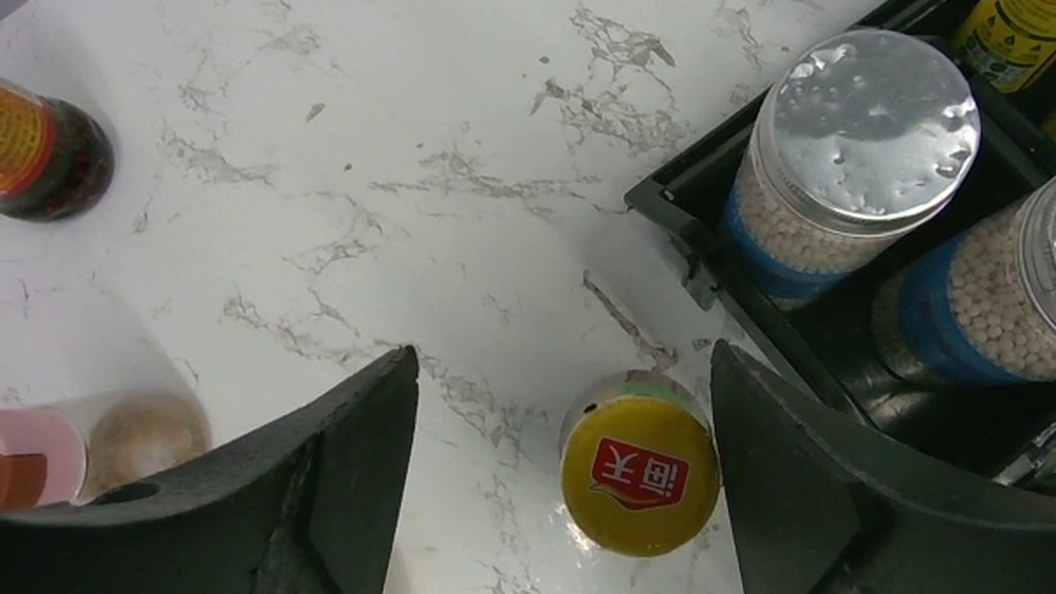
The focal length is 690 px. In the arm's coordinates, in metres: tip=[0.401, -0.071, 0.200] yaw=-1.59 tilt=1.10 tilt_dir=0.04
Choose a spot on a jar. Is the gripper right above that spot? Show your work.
Jar: at (865, 135)
Spot straight below the gripper: (615, 399)
Offset right in the image: about 0.079 m
Offset up in the image: about 0.064 m
Image right, in the arm's axes = (cos(yaw), sin(yaw)) = (cos(-1.59), sin(-1.59)) = (-0.019, -1.000)
Image up, in the arm's axes = (-sin(yaw), cos(yaw)) = (1.000, -0.019)
Move = offset right * image right + offset up * image up = 0.079 * (-0.019, -1.000) + 0.064 * (1.000, -0.019) = (0.062, -0.080) m
Goal = tip + move = (0.401, -0.071) + (0.062, -0.080) = (0.463, -0.151) m
Length of the move = sqrt(0.062^2 + (-0.080)^2) = 0.101 m
Lined up (within 0.02 m)? 0.101 >= 0.02, so no
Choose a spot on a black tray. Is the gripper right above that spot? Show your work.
Black tray: at (948, 414)
Spot straight below the gripper: (615, 399)
Offset right in the image: about 0.153 m
Offset up in the image: about -0.008 m
Image right, in the arm's axes = (cos(yaw), sin(yaw)) = (cos(-1.59), sin(-1.59)) = (-0.019, -1.000)
Image up, in the arm's axes = (-sin(yaw), cos(yaw)) = (1.000, -0.019)
Move = offset right * image right + offset up * image up = 0.153 * (-0.019, -1.000) + (-0.008) * (1.000, -0.019) = (-0.011, -0.153) m
Goal = tip + move = (0.401, -0.071) + (-0.011, -0.153) = (0.390, -0.224) m
Length of the move = sqrt((-0.011)^2 + (-0.153)^2) = 0.153 m
Lined up (within 0.02 m)? 0.153 >= 0.02, so no
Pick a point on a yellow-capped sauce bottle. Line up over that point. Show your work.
Yellow-capped sauce bottle: at (56, 153)
Spot straight below the gripper: (615, 399)
Offset right in the image: about -0.268 m
Offset up in the image: about 0.120 m
Image right, in the arm's axes = (cos(yaw), sin(yaw)) = (cos(-1.59), sin(-1.59)) = (-0.019, -1.000)
Image up, in the arm's axes = (-sin(yaw), cos(yaw)) = (1.000, -0.019)
Move = offset right * image right + offset up * image up = -0.268 * (-0.019, -1.000) + 0.120 * (1.000, -0.019) = (0.125, 0.266) m
Goal = tip + move = (0.401, -0.071) + (0.125, 0.266) = (0.526, 0.195) m
Length of the move = sqrt(0.125^2 + 0.266^2) = 0.294 m
Lined up already (within 0.02 m)? 0.294 >= 0.02, so no
